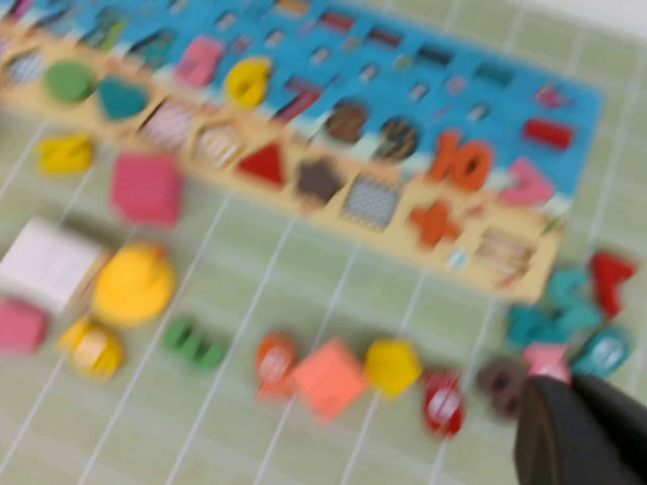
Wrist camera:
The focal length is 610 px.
camera to the board at pixel (436, 91) distance pls
Answer in centimeters. A rough figure will do.
=> 47
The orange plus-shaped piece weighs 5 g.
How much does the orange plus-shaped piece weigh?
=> 5 g
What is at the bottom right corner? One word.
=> gripper
is point (587, 63) nearer to camera compared to point (74, 307)
Write 1 for yes and 0 for no.
=> 0
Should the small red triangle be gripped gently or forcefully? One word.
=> gently
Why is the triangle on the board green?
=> It's red, not green.
